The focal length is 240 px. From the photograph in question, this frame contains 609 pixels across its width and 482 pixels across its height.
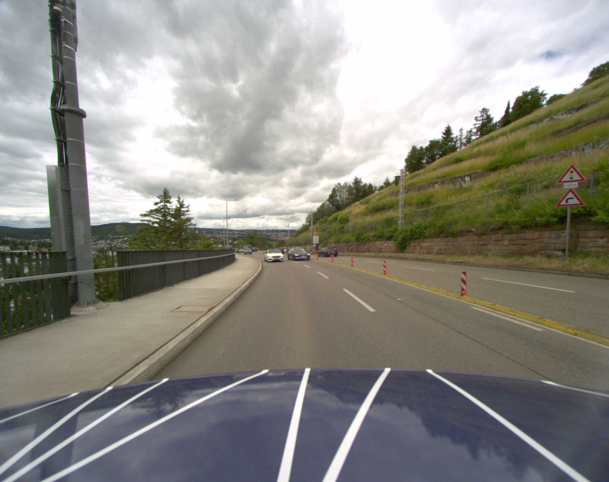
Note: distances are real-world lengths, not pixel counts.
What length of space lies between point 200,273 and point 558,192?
18.2 metres

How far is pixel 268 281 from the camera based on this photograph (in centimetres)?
1199

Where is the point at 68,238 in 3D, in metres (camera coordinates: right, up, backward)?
(-5.08, 0.04, -5.20)

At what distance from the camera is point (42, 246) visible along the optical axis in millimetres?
4879

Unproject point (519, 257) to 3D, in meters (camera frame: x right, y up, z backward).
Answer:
(10.85, -0.85, -11.66)

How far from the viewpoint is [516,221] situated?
40.2 feet

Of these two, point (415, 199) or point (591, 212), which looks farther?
point (415, 199)

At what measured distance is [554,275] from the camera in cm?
945

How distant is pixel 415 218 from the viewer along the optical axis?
915 inches

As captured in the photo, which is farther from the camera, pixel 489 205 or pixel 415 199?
pixel 415 199

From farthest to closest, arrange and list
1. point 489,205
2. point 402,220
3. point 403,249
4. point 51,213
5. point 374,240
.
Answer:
point 374,240
point 402,220
point 403,249
point 489,205
point 51,213

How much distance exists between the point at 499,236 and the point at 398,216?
1563 cm

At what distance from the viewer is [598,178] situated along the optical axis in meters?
11.5

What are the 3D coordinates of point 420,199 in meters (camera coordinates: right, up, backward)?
(14.42, 5.11, -29.17)

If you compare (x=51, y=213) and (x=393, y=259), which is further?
(x=393, y=259)

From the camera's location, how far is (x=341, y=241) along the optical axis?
122 ft

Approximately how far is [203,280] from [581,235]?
1658 cm

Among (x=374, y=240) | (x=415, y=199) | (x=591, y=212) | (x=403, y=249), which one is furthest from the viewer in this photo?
(x=415, y=199)

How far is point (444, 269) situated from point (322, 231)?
39.5m

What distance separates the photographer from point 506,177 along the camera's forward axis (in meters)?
20.8

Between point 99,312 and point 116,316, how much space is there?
420 mm

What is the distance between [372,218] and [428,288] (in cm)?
2696

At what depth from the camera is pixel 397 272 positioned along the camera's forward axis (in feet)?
44.6
